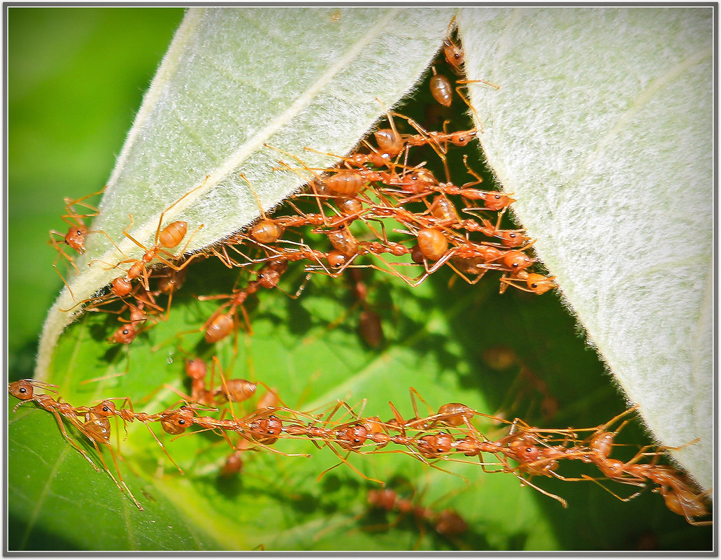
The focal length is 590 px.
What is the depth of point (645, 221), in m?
0.04
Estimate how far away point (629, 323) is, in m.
0.04
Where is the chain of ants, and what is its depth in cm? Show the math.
Location: (377, 438)
Endpoints: (8, 388), (705, 493)
Size in the image = sqrt((705 - 8)^2 + (493 - 388)^2) = 705 px
True size ≈ 5.5 cm
Distance = focal length * true size / size in the image = 590 * 5.5 / 705 = 4.6 cm
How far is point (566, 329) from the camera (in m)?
0.05
